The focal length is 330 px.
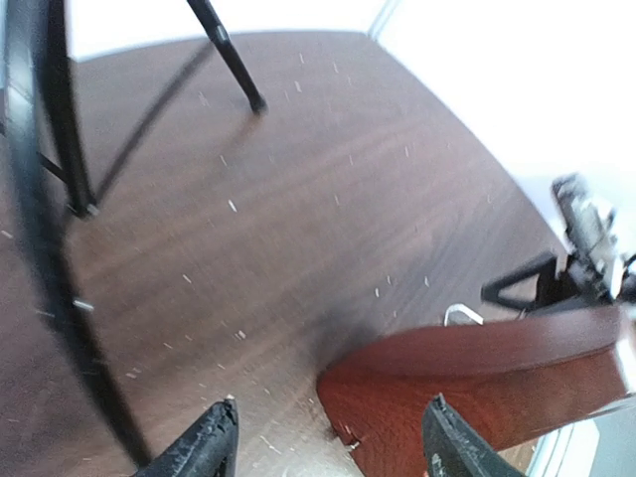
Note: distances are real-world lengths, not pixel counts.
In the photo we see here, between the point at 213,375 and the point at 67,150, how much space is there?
174 millimetres

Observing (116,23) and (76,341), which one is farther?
(116,23)

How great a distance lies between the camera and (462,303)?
0.34 meters

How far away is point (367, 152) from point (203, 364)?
0.30 metres

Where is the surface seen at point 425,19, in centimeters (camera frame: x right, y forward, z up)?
(21.1, 58.2, 49.2)

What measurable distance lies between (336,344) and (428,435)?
0.18 meters

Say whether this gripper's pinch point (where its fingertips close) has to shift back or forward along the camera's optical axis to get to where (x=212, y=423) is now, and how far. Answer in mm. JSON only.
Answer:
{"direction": "back", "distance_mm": 17}

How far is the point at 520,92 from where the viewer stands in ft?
1.74

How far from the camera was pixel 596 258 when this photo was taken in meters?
0.19

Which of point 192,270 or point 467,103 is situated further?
point 467,103

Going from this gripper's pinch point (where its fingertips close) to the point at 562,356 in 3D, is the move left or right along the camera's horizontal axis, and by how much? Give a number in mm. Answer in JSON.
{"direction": "right", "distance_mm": 97}

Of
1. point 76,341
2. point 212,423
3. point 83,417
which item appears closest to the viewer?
point 212,423

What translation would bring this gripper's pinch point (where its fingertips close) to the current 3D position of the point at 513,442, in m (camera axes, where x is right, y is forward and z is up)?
(0.089, 0.032, -0.041)

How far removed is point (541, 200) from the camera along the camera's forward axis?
0.59 metres

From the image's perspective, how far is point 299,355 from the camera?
244 mm

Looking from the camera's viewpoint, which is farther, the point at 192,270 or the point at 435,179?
the point at 435,179

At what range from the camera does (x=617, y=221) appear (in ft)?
0.58

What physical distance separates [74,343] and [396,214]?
33.0cm

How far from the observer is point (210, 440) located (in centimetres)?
7.2

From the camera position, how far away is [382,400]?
18.2cm

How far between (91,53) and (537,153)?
0.76m

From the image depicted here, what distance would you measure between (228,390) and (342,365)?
0.08 m

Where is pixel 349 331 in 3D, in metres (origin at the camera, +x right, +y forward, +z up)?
(0.018, 0.272, -0.069)

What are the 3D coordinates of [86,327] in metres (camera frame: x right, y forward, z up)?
(-0.166, 0.185, -0.054)

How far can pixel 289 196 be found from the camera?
0.32m

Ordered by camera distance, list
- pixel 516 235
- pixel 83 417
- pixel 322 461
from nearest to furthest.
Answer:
pixel 83 417 < pixel 322 461 < pixel 516 235

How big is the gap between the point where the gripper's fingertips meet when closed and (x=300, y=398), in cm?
14.8
